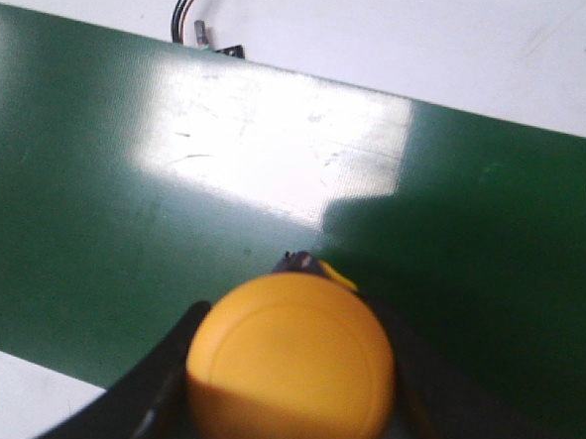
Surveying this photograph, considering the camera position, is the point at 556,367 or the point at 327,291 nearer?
the point at 327,291

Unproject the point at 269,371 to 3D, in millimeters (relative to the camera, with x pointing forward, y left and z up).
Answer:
(84, 4, -26)

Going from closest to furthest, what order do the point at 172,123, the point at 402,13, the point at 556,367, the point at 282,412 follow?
1. the point at 282,412
2. the point at 556,367
3. the point at 172,123
4. the point at 402,13

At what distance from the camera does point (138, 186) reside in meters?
0.204

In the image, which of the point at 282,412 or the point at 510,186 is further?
the point at 510,186

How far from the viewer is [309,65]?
264 millimetres

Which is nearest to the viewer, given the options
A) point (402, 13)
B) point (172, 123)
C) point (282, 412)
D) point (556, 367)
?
point (282, 412)

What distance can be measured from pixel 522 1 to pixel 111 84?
204 millimetres

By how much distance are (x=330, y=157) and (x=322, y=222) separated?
26mm

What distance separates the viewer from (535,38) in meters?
0.247

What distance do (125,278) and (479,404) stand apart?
0.163m

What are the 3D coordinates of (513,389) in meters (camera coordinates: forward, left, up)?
(0.183, -0.080, -0.062)

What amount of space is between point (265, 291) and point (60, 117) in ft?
0.531

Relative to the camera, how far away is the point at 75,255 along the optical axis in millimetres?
208

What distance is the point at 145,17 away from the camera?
0.905 ft

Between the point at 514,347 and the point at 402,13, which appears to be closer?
the point at 514,347

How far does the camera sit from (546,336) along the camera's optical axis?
0.181 metres

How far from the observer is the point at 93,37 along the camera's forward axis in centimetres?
20.6

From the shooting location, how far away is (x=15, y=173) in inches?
8.37

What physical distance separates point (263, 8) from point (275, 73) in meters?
0.094

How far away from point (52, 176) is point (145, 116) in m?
0.049

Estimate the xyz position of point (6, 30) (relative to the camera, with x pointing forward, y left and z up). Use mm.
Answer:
(212, 126, 83)

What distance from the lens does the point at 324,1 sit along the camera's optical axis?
0.262 m
